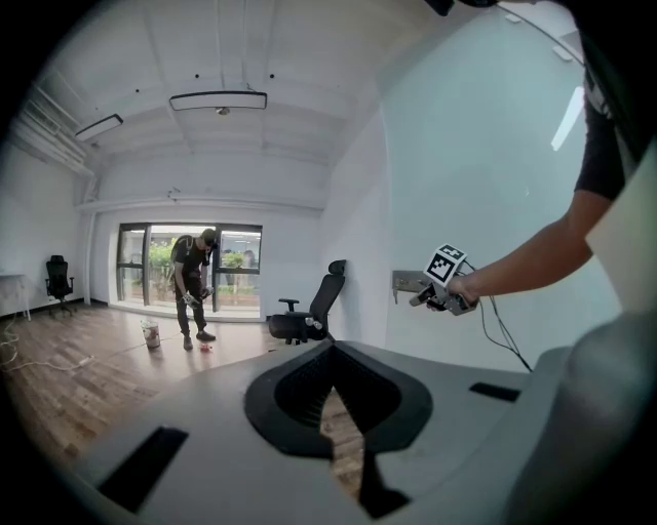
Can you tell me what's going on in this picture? In a bright white room, a person in dark clothes leans forward near the windows, while another person's arm at the right holds a device with a black-and-white patterned marker on it.
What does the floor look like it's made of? The floor seems to be made of wood or wood-look planks.
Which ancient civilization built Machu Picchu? Machu Picchu was built by the Inca civilization.
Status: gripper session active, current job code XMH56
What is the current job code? The current job code is XMH56.
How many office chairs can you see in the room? Two office chairs
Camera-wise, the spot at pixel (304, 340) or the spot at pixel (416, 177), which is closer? the spot at pixel (416, 177)
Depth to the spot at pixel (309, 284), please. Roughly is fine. 10 ft
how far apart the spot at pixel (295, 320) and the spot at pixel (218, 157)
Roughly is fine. 11 ft
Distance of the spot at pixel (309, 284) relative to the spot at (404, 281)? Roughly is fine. 8 ft
